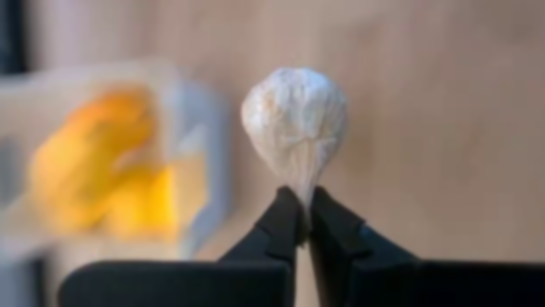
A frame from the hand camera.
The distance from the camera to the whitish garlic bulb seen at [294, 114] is 0.10 metres.
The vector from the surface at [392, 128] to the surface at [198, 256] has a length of 0.20 metres.
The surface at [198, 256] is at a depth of 0.26 metres.
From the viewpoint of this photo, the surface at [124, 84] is 0.18 metres away.
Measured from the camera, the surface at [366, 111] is 0.21 metres away.
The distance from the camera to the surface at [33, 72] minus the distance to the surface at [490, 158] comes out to 0.11 metres.
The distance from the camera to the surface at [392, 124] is 0.21 metres.
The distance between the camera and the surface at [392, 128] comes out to 0.21 metres.
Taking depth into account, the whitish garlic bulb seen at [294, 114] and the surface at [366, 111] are 0.13 metres apart.
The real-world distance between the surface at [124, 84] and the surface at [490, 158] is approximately 0.25 metres.
